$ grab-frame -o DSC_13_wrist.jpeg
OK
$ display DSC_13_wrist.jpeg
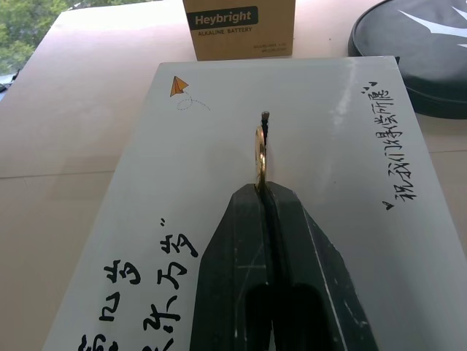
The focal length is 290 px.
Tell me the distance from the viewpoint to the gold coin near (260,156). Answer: 8.9 cm
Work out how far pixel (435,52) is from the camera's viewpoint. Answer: 28.9 cm
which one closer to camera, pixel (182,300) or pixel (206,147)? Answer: pixel (182,300)
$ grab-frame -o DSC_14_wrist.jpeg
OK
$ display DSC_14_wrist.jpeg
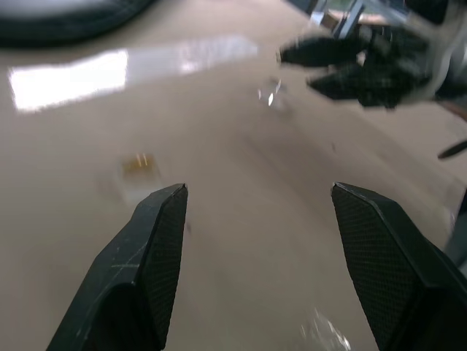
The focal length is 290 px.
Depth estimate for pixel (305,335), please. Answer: 15.8 cm
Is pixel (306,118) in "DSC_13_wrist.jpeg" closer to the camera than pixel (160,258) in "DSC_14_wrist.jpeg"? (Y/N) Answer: N
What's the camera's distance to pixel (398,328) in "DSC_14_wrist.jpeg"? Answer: 6.3 cm
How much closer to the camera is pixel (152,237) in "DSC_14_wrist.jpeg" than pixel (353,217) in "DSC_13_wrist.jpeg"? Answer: 3.7 cm
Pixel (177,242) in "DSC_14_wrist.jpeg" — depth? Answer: 8.6 cm
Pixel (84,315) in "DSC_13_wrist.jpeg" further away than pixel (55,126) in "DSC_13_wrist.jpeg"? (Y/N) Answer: N
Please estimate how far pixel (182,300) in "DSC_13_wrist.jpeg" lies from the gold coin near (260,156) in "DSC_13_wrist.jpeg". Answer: 5.2 cm
